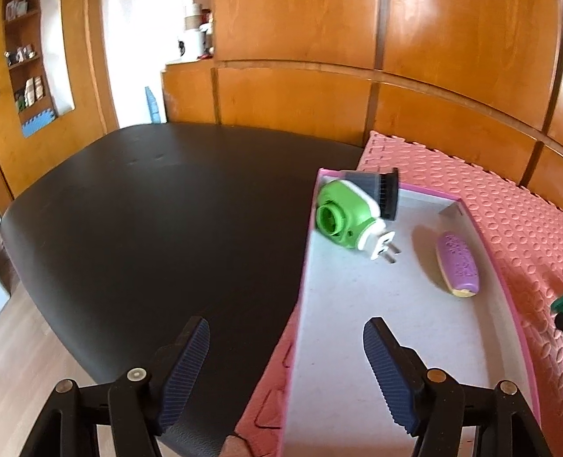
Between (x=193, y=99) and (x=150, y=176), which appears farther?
(x=193, y=99)

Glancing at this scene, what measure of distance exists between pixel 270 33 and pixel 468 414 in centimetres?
63.5

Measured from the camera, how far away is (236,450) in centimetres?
11.6

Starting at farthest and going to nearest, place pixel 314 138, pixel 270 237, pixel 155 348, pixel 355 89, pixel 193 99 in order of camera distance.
pixel 193 99, pixel 314 138, pixel 355 89, pixel 270 237, pixel 155 348

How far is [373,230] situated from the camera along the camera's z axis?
0.682 ft

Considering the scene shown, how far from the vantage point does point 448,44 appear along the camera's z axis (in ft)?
1.100

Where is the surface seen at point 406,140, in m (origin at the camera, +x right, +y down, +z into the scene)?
(0.258, -0.186, 0.495)

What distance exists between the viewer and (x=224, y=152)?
0.493 m

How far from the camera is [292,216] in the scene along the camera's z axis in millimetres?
324

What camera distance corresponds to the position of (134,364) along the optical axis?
180mm

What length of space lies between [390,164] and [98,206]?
18.84 inches

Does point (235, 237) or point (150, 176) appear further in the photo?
point (150, 176)

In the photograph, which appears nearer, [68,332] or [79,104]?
[68,332]

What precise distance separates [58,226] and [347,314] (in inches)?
17.96

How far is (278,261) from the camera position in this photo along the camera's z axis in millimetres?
266

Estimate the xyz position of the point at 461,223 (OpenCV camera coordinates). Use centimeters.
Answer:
(21.2, -1.0, 26.6)

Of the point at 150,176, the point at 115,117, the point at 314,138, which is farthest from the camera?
the point at 115,117

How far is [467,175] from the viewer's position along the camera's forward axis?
1.307 ft

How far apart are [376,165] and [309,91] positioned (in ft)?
0.838

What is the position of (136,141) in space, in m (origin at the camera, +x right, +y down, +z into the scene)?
(-0.369, -0.227, 0.589)

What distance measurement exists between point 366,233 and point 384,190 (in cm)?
6.9

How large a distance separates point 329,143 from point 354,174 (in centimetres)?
28.4

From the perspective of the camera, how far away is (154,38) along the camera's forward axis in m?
1.030
